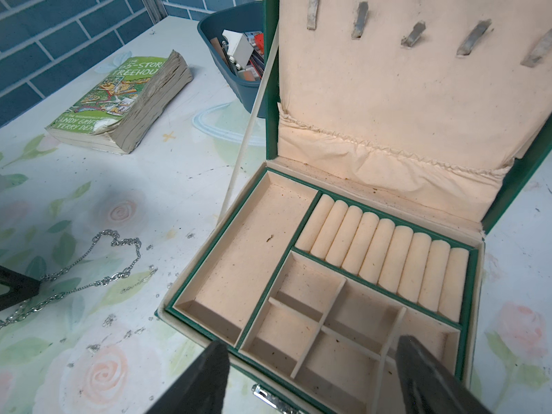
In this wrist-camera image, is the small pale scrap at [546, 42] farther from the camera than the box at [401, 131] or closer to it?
closer
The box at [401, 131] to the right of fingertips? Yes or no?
yes
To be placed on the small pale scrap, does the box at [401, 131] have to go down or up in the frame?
up
